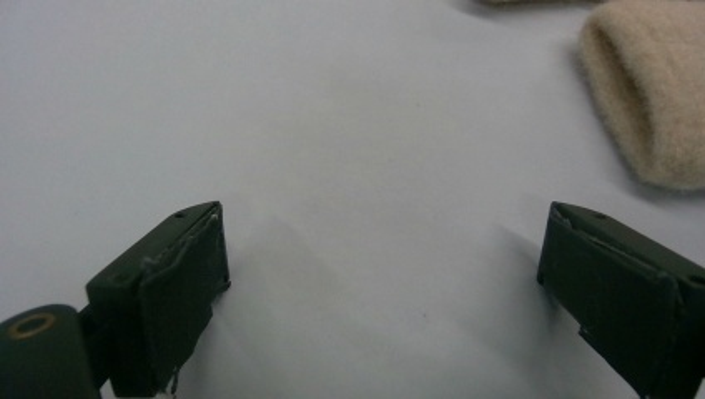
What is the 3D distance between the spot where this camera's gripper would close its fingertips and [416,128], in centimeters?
3.7

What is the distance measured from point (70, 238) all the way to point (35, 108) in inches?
2.30

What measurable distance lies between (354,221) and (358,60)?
0.069 meters

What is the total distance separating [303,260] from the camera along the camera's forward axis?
0.105 m

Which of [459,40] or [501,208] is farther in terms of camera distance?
[459,40]

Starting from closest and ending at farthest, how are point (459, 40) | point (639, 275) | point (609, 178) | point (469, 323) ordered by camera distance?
1. point (639, 275)
2. point (469, 323)
3. point (609, 178)
4. point (459, 40)

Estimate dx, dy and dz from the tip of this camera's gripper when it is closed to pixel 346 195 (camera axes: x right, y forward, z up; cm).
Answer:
(-1.0, 0.3, 0.8)

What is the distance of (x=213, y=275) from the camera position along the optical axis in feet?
0.268

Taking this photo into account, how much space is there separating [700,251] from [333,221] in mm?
110

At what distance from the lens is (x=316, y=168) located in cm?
12.0

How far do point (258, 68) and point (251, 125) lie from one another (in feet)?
0.090

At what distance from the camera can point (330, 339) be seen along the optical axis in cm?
9.6

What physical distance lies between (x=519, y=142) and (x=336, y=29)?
0.086 m

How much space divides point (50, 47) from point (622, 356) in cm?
20.9

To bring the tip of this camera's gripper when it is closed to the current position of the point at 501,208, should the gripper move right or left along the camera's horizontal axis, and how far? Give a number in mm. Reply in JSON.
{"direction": "right", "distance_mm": 38}

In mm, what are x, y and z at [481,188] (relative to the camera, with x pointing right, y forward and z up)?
(42, 117, 3)

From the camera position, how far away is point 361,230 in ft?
0.360

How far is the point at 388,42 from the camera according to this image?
14.8cm

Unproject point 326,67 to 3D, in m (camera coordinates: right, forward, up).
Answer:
(-0.010, 0.141, 0.051)

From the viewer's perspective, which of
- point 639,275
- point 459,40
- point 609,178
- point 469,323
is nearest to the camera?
point 639,275

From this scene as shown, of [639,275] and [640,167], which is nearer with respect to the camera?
[639,275]

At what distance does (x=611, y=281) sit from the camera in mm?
67

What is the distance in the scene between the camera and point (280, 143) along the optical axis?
124 mm

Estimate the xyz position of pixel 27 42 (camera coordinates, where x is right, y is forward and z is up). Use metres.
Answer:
(-0.132, 0.146, 0.064)

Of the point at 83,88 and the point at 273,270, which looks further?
the point at 83,88

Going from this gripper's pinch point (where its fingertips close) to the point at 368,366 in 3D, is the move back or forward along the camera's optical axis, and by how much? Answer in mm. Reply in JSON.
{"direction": "back", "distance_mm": 20}

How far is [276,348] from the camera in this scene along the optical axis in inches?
3.72
